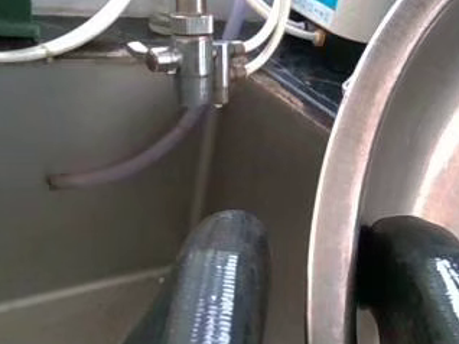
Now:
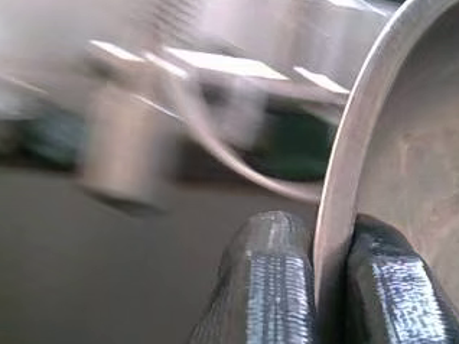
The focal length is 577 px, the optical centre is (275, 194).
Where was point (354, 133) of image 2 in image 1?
moved
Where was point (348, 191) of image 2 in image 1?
moved
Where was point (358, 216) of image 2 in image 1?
on the gripper
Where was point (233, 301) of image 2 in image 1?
on the gripper
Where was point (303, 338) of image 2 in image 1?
on the gripper
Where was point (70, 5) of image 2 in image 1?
out of view
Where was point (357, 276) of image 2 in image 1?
on the gripper
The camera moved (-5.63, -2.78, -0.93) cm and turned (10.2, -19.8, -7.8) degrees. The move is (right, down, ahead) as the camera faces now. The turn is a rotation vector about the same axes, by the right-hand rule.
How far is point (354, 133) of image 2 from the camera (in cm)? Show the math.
In image 1: it moved, so can't triangulate
Depth: about 8.9 cm
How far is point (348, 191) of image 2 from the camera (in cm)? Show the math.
In image 1: it moved, so can't triangulate
Depth: about 8.5 cm
